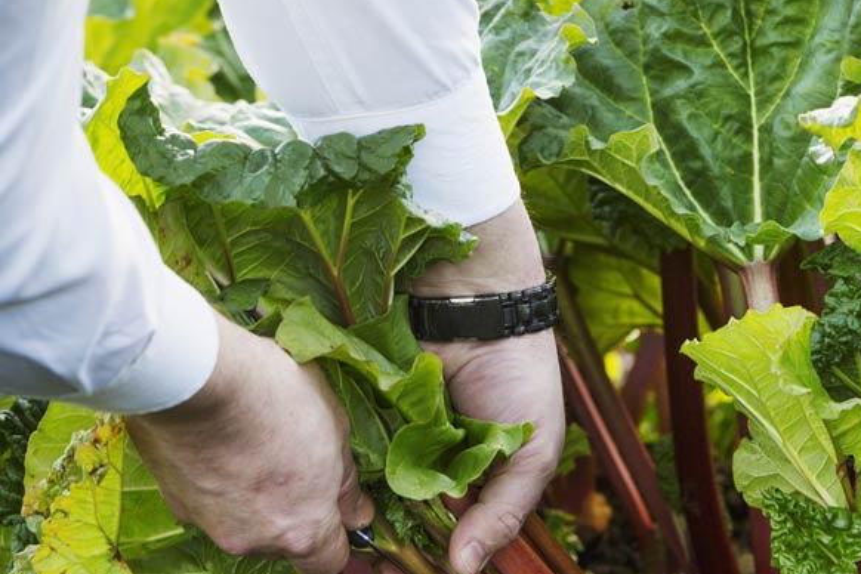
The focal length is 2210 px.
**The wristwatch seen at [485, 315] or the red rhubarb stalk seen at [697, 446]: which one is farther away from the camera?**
red rhubarb stalk

